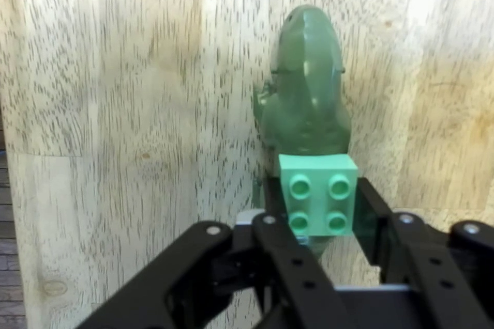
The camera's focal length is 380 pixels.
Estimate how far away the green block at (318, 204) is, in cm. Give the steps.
Real size ~ 3.5 cm
Endpoints: (318, 155), (318, 235)
Size in pixels = 235 - 155 = 80 px
Distance from the camera = focal length * real size / size in pixels = 380 * 3.5 / 80 = 16.6 cm
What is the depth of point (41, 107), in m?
0.208
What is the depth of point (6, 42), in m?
0.198
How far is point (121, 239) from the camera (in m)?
0.236
